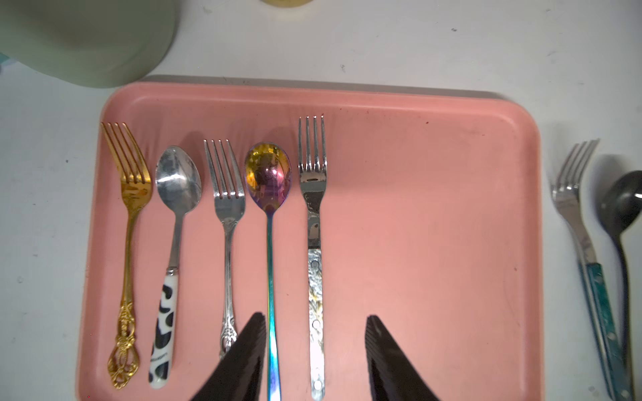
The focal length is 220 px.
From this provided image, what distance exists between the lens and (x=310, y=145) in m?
0.203

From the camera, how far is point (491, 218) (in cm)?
20.3

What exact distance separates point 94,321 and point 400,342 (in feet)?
0.865

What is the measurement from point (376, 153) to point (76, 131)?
27.3cm

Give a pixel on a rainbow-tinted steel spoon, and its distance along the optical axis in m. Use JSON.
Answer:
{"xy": [269, 173], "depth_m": 0.183}

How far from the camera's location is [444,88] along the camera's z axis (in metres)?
0.211

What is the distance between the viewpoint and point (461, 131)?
0.206 m

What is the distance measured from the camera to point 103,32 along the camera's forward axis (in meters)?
0.156

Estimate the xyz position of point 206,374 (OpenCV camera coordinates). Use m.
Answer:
(-0.095, 0.144, 0.193)

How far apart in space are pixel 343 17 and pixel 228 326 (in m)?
0.282

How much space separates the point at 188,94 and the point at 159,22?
0.179ft

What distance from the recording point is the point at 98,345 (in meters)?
0.193

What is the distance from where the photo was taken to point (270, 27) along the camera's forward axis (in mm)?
211

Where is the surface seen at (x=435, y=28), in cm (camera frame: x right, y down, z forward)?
(11.2, -14.9, 21.3)

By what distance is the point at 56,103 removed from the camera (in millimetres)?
205
